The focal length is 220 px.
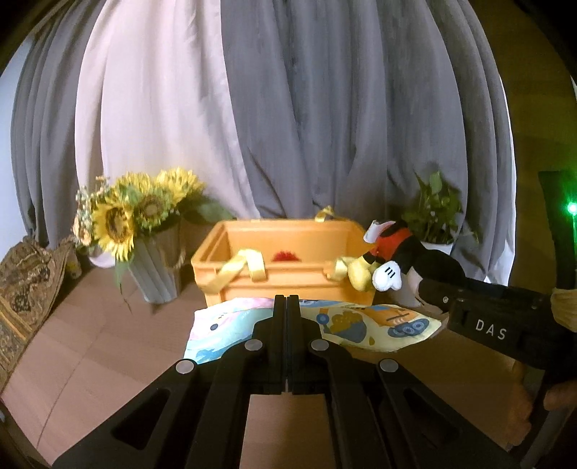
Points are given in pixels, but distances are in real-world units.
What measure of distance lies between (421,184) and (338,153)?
193 mm

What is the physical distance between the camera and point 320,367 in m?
0.07

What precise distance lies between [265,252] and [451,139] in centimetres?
48.4

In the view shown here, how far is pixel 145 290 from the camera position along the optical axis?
1.271ft

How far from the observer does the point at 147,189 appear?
0.30 metres

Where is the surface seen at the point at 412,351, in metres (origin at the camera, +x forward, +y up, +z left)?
(0.303, -0.183, -0.216)

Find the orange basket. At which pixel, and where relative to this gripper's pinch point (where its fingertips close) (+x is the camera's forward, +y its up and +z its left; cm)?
[289, 285], offset (17.6, -2.2, -0.4)

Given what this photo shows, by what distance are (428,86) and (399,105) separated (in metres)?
0.10

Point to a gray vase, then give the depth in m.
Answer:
(154,270), 0.367 m

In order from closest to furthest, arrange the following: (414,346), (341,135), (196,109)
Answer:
(414,346)
(196,109)
(341,135)

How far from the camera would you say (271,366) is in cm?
7.2

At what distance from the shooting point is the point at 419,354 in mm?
295

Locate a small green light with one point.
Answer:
(571, 207)

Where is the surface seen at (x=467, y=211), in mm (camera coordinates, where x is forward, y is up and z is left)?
(396, 79, -434)

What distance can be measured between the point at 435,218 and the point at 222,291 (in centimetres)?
39.6

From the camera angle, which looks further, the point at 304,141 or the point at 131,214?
the point at 304,141

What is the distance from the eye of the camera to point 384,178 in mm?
431

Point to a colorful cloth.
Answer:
(361, 325)

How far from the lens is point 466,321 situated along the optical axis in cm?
9.2

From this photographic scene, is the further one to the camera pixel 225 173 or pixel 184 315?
pixel 225 173

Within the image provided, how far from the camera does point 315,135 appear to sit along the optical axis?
0.42m
